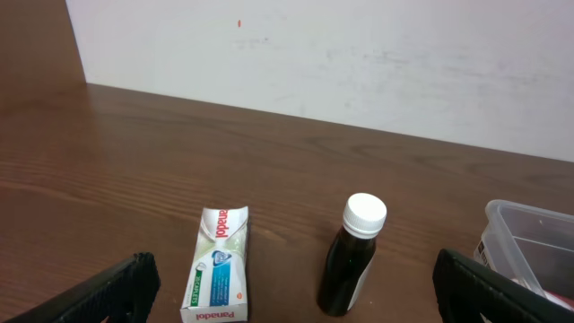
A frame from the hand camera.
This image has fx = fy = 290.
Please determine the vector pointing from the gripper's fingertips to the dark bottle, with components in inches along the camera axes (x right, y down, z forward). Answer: (1.9, 1.3, 4.9)
